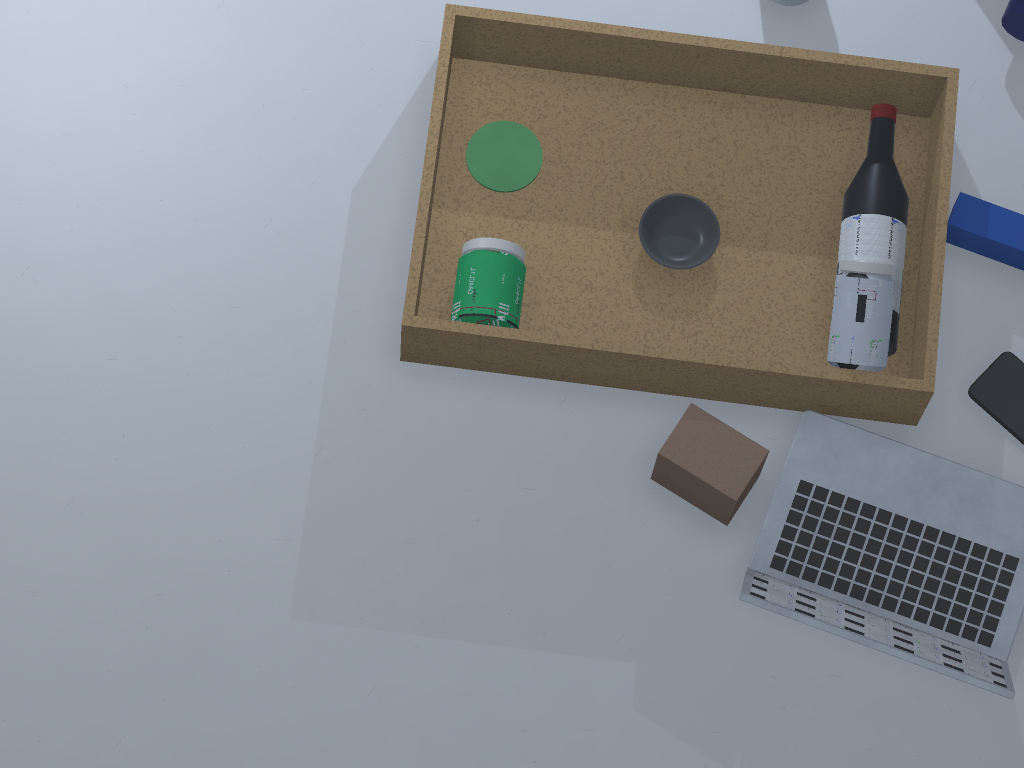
- The box seen at (709, 464) is how far from the coaster seen at (504, 156)?
- 0.47 m
- Give the depth of the box seen at (709, 464) relative to the camera.
- 3.56 m
- Guess how far the bowl seen at (679, 231) is from the lens.
- 3.75 m
